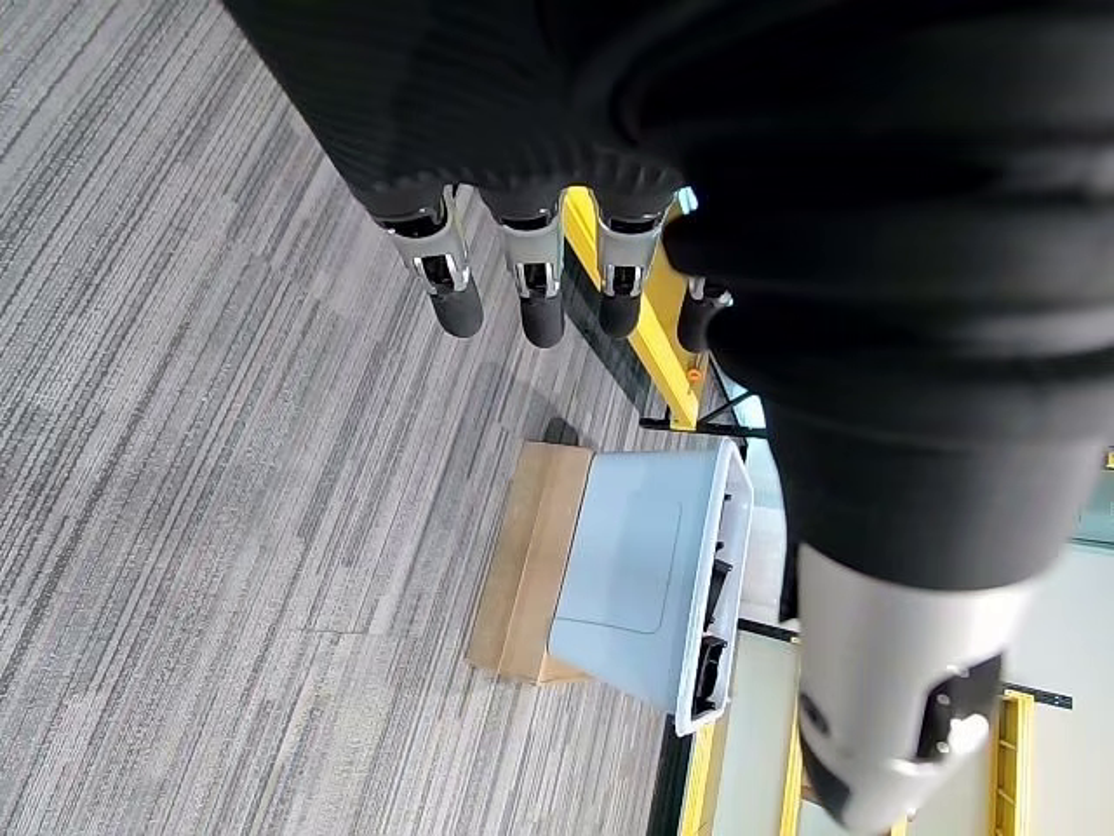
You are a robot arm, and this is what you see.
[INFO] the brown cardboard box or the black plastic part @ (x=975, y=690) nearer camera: The black plastic part.
